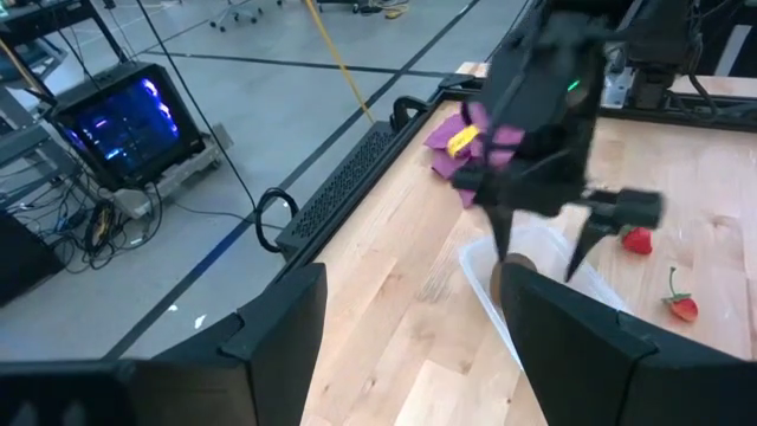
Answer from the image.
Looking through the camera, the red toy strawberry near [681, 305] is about 15.6 in away.
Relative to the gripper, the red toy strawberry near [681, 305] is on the right.
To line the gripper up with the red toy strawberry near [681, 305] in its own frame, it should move 11.9 in right and 6.6 in down.
